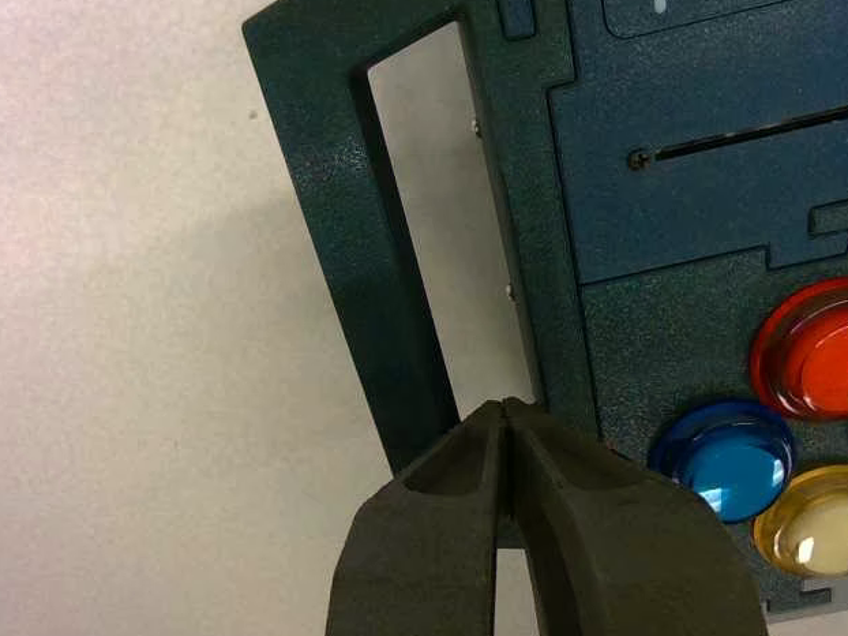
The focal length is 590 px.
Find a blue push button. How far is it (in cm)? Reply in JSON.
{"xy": [725, 457], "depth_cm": 12.2}
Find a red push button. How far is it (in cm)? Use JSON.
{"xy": [832, 348], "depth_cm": 11.0}
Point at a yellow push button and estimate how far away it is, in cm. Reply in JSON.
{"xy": [829, 524], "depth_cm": 13.2}
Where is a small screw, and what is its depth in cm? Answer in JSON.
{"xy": [638, 157], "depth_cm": 10.2}
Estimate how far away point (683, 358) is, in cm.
11.9
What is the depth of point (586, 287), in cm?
11.2
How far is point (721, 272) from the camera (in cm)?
11.1
